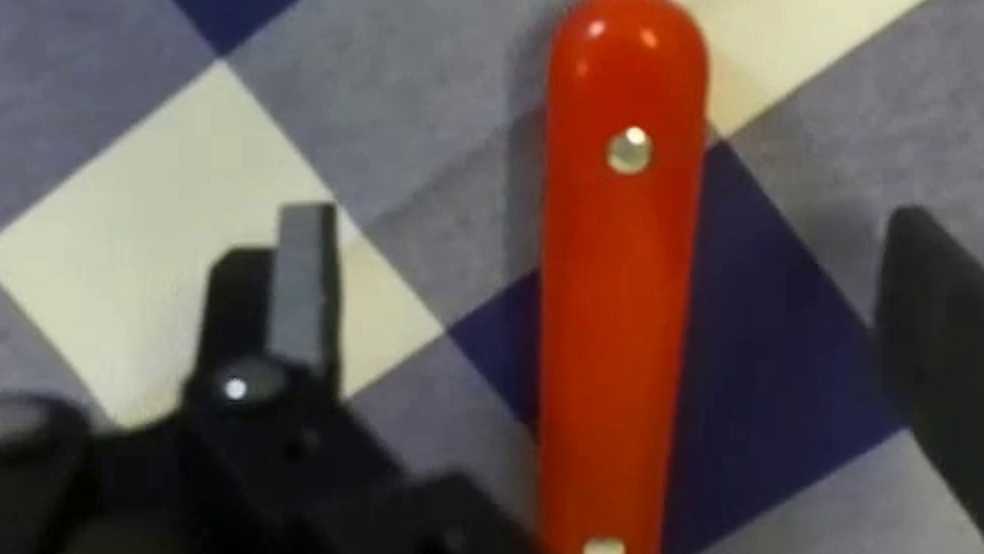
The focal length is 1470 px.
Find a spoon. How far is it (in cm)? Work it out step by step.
Location: (631, 69)
Edges: (541, 294), (691, 299)
Size in the image = sqrt((691 - 541)**2 + (299 - 294)**2) = 150 px
Physical size ~ 1.8 cm
Distance = focal length * physical size / size in the image = 1470 * 1.8 / 150 = 17.6 cm
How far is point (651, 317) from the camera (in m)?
0.171
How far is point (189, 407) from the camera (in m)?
0.118
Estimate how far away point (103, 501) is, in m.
0.112
